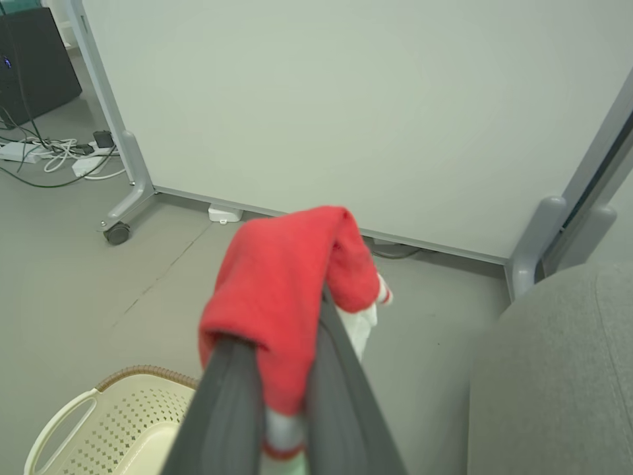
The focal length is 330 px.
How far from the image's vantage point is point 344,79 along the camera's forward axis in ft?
1.85

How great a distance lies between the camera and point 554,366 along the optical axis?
11.53 inches

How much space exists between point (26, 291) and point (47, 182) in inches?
21.79

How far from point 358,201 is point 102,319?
61.2 centimetres

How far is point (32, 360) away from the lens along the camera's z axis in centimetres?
57.2

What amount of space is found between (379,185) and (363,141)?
3.94 inches

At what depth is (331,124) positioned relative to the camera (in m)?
0.62

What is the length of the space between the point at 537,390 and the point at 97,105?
2.15 meters

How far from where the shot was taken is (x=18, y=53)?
54.73 inches

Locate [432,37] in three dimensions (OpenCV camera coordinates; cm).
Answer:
(17.3, -29.9, 48.9)

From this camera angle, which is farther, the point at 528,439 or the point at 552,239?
the point at 552,239

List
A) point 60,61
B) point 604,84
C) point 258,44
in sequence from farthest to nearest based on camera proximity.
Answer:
1. point 60,61
2. point 258,44
3. point 604,84

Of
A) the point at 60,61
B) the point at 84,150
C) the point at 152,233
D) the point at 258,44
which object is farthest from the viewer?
the point at 60,61

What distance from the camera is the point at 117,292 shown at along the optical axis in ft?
2.31

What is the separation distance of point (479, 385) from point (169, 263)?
68.5 centimetres

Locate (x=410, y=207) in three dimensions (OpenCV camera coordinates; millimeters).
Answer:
(193, -63, 692)

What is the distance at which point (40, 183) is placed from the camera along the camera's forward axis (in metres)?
1.04

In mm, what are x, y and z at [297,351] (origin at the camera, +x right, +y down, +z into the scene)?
(-4, 23, 66)

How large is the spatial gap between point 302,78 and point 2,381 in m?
0.80

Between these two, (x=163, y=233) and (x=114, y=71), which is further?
(x=163, y=233)

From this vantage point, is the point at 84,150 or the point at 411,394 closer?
the point at 411,394

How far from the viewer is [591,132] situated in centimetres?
50.7

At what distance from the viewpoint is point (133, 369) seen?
413 millimetres
